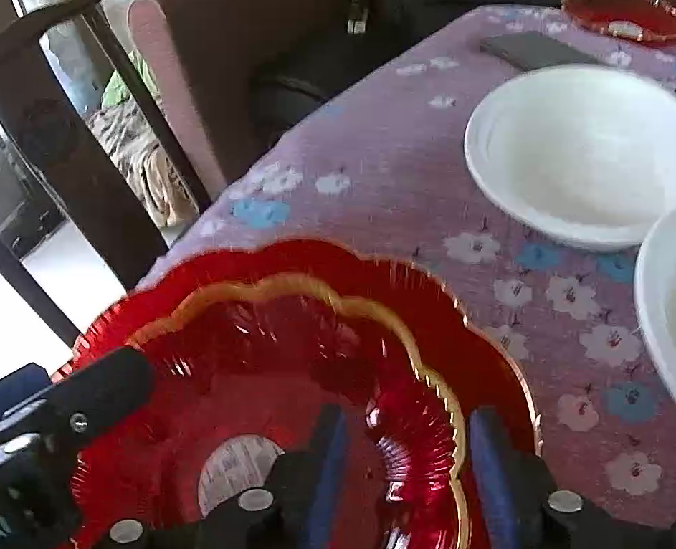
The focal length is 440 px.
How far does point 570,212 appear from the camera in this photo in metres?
0.21

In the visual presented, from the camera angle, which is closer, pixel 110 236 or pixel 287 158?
pixel 287 158

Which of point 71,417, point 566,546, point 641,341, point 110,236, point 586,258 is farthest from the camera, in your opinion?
point 110,236

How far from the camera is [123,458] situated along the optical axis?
16.1 cm

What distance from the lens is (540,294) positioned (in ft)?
0.60

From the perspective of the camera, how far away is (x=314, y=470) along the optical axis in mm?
88

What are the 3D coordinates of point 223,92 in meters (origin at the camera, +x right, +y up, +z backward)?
(-0.349, 0.532, -1.187)

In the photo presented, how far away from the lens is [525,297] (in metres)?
0.18

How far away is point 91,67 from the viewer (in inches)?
98.89

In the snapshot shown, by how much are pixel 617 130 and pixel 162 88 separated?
125.8 cm

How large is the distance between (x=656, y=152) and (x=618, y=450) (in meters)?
0.16

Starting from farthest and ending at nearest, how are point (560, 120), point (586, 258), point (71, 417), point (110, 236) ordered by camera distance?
1. point (110, 236)
2. point (560, 120)
3. point (586, 258)
4. point (71, 417)

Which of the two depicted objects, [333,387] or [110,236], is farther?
[110,236]

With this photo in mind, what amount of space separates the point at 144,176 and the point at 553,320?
1593 mm

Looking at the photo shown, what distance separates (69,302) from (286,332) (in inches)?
76.96

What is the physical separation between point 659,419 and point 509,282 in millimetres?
93

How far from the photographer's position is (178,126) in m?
1.25

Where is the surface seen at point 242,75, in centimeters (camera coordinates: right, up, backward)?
(-30.2, 59.5, -121.2)

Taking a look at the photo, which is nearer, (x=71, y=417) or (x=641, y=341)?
(x=71, y=417)

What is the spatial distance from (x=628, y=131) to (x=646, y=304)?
14.0 cm

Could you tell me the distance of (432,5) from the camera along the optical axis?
1.24m

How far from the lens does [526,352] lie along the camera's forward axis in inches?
6.57

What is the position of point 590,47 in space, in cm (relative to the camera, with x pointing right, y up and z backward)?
(24.9, 24.3, -35.7)
